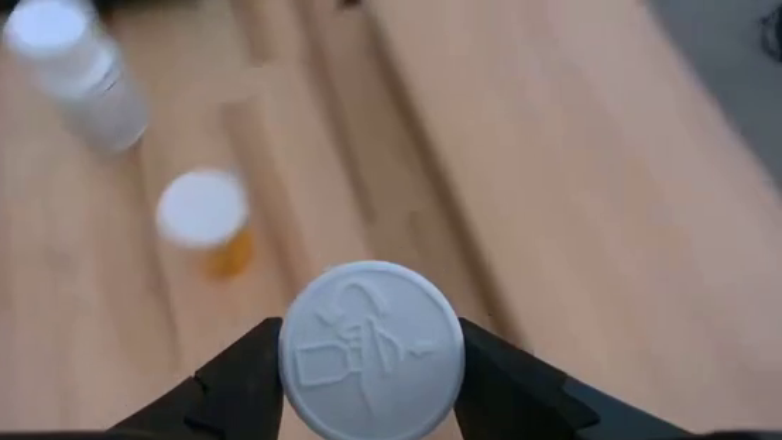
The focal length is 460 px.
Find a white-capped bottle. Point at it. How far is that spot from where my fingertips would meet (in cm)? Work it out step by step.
Where the fingertips would meet: pixel (370, 335), depth ≈ 10.9 cm
White-capped bottle: pixel (55, 37), depth ≈ 24.7 cm
Forward = object depth − fingertip depth = 24.7 − 10.9 = 13.8 cm
Right of the fingertips ≈ -15.7 cm
Down from the fingertips ≈ -13.8 cm
Distance = √(forward² + right² + down²) = √(13.8² + (-15.7)² + (-13.8)²) = 25.0 cm
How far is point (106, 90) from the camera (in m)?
0.283
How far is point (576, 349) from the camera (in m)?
0.248
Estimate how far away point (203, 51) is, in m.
0.368
